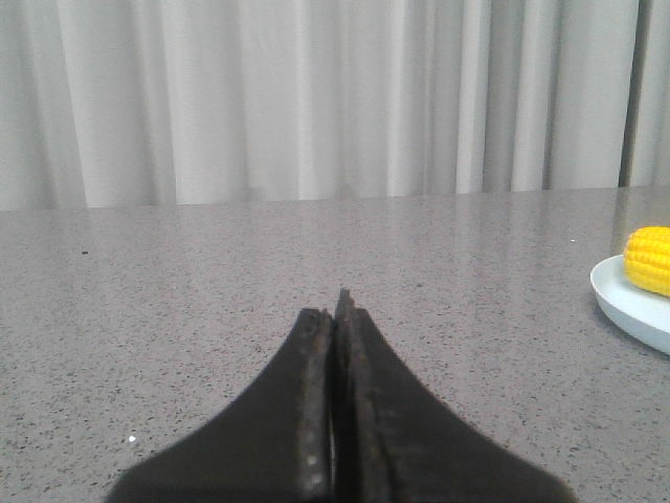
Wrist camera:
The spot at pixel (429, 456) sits 6.3 centimeters from the camera.
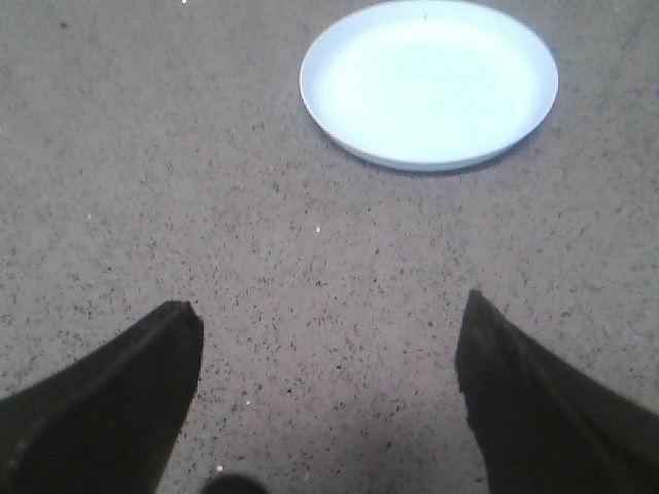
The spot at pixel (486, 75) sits 38.6 centimeters from the camera.
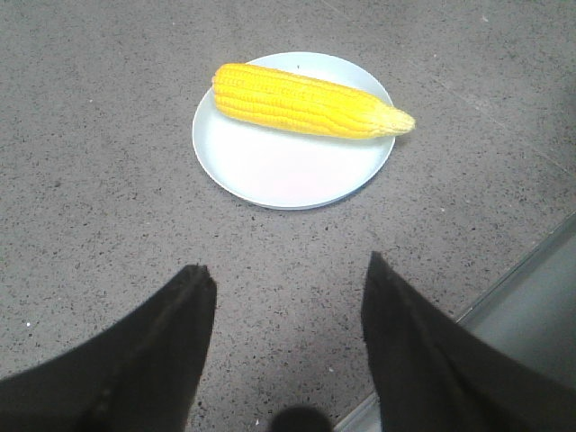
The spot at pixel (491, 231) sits 34.7 centimeters from the camera.
